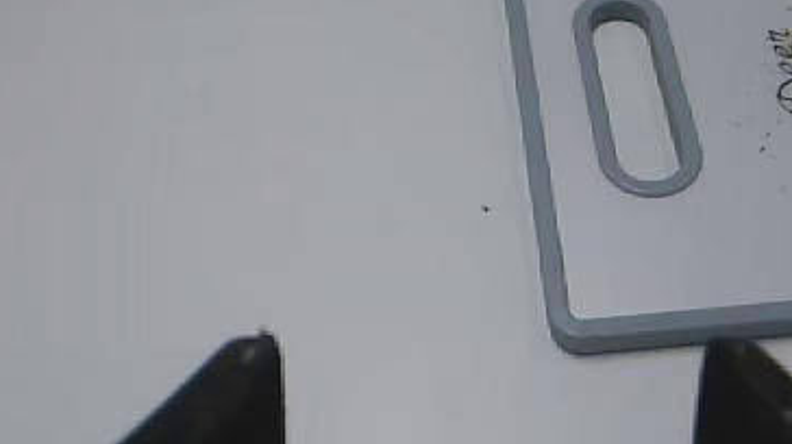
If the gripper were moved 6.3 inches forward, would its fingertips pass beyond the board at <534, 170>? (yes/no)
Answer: no
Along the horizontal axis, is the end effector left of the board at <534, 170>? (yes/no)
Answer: yes
